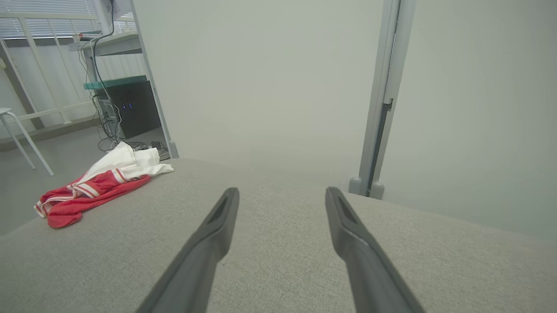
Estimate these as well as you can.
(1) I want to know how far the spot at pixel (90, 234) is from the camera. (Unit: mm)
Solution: 353 millimetres
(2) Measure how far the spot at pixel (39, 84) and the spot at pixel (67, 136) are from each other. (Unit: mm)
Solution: 607 millimetres
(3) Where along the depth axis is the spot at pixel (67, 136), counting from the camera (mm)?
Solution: 2378 millimetres
